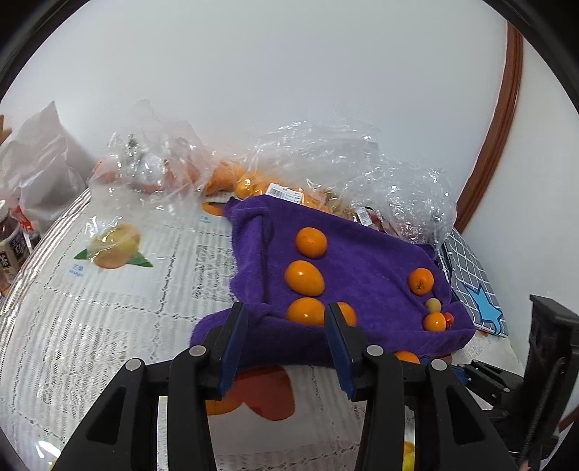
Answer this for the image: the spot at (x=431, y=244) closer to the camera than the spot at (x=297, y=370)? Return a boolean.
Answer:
False
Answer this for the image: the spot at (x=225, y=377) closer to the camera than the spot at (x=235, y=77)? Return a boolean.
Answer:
True
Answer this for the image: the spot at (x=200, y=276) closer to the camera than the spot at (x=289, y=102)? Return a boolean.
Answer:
True
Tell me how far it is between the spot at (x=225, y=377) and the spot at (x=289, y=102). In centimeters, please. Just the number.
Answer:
44.1
